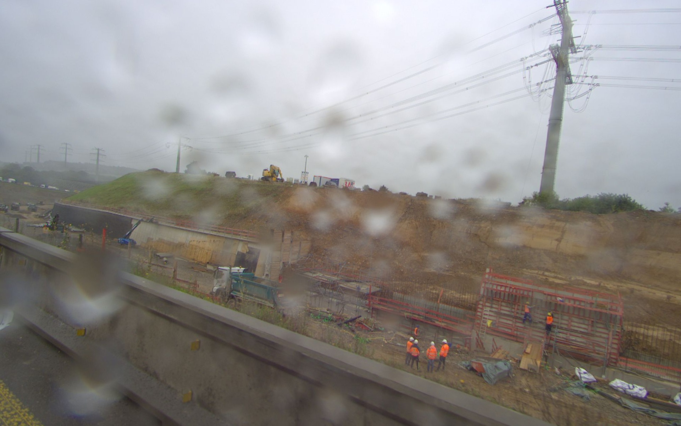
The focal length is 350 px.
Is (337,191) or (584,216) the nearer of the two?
(584,216)

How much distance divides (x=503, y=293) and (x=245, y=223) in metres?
41.7

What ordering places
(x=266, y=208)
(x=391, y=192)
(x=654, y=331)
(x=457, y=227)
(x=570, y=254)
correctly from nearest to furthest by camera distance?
(x=654, y=331)
(x=570, y=254)
(x=457, y=227)
(x=266, y=208)
(x=391, y=192)

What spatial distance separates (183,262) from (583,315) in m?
53.2

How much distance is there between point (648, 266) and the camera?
145 ft

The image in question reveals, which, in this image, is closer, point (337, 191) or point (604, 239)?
point (604, 239)

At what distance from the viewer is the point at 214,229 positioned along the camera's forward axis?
185 ft

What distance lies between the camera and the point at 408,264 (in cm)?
5038

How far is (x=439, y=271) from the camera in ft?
159

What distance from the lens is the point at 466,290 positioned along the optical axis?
4388cm

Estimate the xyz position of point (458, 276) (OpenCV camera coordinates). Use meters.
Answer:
(15.31, 6.80, 46.05)

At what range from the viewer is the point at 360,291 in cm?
3872

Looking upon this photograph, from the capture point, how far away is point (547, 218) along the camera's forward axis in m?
53.9

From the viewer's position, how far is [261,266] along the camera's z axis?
163 feet

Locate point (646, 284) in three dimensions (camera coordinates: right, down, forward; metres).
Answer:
(36.71, 7.15, 42.27)

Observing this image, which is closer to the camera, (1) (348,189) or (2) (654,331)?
(2) (654,331)

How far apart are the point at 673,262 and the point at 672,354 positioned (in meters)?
19.5

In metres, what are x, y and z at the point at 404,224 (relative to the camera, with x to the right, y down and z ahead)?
(10.50, 0.30, 58.56)

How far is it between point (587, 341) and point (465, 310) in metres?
10.1

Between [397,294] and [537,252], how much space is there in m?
24.0

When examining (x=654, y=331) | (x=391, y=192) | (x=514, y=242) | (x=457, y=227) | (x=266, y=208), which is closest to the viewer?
(x=654, y=331)

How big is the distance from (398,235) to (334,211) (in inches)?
552

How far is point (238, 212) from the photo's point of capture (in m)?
63.3
